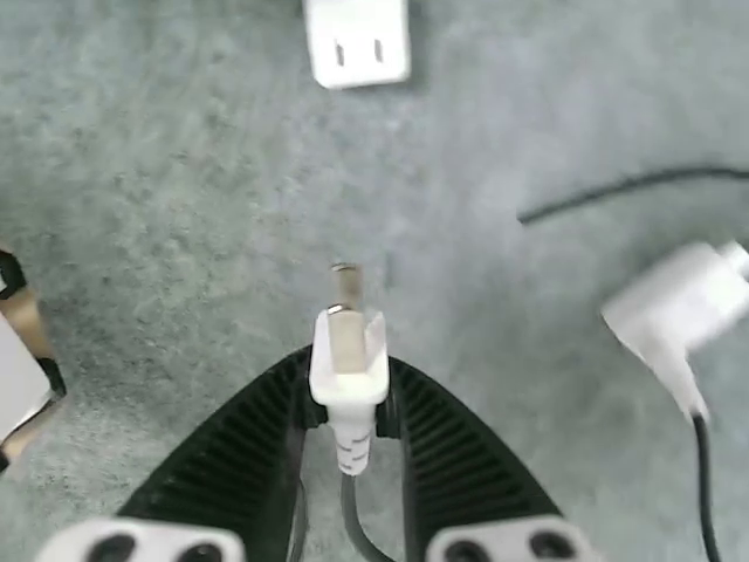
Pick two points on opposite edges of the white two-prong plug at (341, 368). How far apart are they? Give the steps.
Actual span ≈ 1.7 cm
Opposite edges: (310, 365), (389, 374)
Span in the image = √((389 − 310)² + (374 − 365)²) = 80 px
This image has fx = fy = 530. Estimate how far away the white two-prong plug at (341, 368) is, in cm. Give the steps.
Depth = focal length × actual span ÷ span in the image = 530 × 1.7 ÷ 80 = 11.3 cm
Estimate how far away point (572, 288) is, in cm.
22.4
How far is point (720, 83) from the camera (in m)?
0.19
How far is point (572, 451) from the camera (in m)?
0.26
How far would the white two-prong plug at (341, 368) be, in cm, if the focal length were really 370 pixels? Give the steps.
Depth = focal length × actual span ÷ span in the image = 370 × 1.7 ÷ 80 = 7.9 cm
